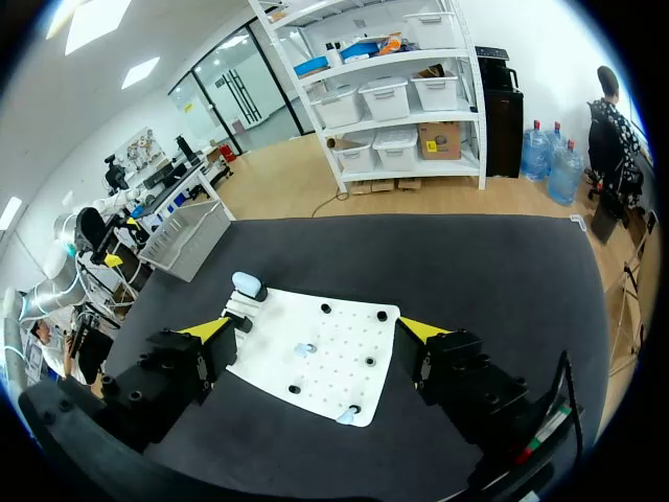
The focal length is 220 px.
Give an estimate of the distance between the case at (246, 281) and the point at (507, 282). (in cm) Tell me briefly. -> Around 38.5 centimeters, point to point.
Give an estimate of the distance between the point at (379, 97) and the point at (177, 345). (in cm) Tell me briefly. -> Around 142.5 centimeters, point to point.
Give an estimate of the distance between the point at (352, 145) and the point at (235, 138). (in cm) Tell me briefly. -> Around 352.9 centimeters, point to point.
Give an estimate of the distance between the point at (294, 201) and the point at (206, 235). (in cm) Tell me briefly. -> Around 159.3 centimeters, point to point.
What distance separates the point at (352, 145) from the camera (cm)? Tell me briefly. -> About 156.1 centimeters.
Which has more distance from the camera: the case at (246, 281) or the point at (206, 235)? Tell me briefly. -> The point at (206, 235) is further away.
